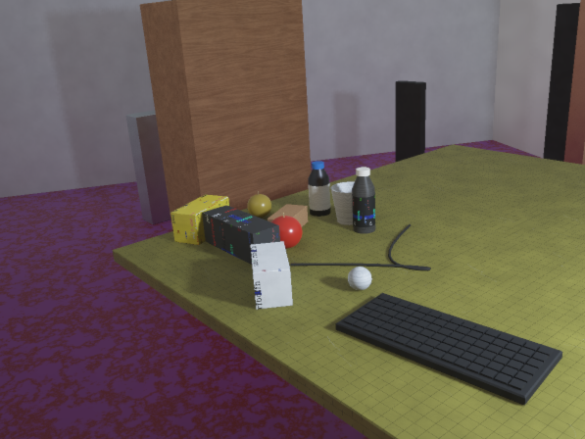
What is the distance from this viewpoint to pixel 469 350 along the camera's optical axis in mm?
808

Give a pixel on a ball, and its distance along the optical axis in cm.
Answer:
(360, 278), 101.1 cm

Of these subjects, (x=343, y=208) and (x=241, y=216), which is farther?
(x=343, y=208)

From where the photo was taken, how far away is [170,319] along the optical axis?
96.73 inches

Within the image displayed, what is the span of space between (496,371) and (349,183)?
702 mm

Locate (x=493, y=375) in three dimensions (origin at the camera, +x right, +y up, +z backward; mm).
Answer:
(263, -205, -751)

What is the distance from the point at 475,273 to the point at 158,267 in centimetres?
63.3

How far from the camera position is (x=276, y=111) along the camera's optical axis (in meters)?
2.615

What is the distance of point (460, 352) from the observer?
2.642 ft

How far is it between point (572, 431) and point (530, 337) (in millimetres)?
204

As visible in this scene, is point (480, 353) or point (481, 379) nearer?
point (481, 379)

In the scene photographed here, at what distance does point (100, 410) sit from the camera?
1.914m

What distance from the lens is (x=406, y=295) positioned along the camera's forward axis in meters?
1.007

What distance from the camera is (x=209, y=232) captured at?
128.0 centimetres

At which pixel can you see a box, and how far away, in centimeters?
(193,219), 127.0 centimeters

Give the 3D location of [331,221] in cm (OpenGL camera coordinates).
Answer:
(9.4, -0.6, -137.5)

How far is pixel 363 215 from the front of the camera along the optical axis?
1.276 metres

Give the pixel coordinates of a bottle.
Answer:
[318, 190]

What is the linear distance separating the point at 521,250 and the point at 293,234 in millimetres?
463

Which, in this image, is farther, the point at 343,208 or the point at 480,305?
the point at 343,208
